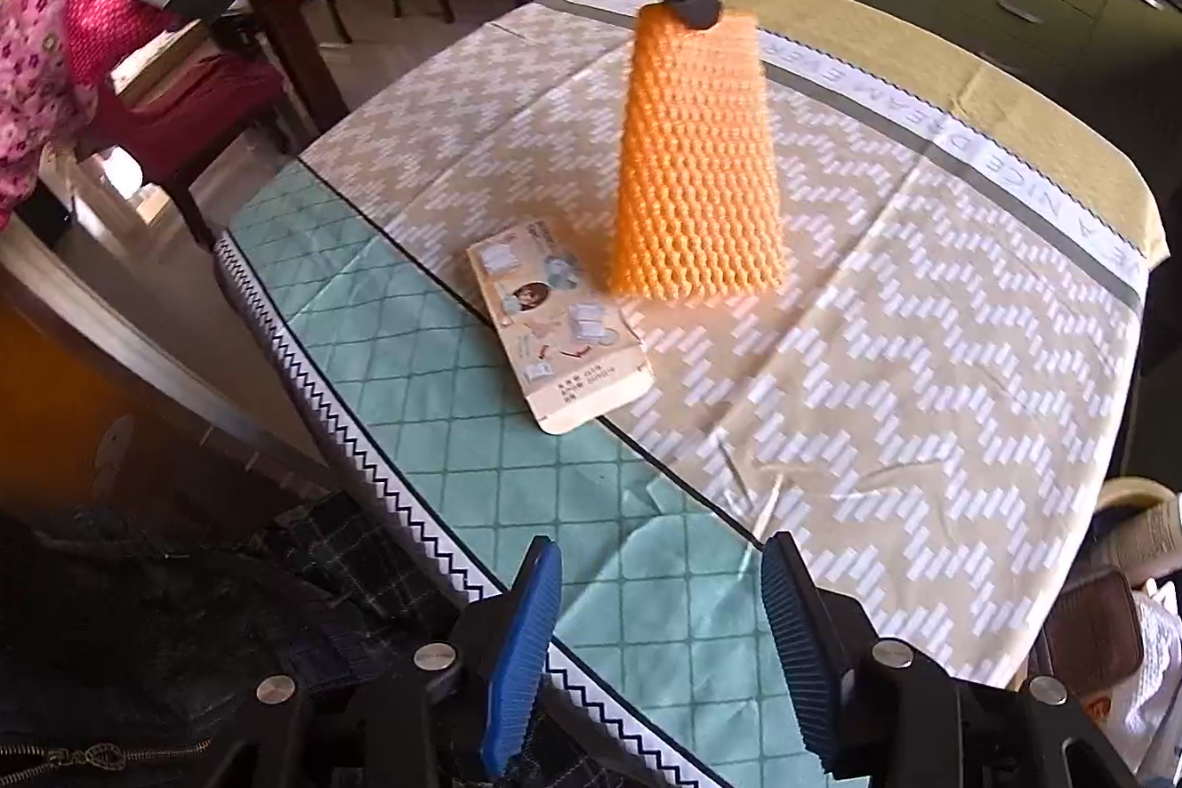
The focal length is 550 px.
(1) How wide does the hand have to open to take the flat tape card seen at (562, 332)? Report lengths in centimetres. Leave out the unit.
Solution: 5.5
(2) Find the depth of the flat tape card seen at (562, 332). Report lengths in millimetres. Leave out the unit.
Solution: 246
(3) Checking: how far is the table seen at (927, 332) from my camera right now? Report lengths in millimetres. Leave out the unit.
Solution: 253
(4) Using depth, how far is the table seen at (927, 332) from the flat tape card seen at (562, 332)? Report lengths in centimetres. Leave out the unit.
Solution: 18.1
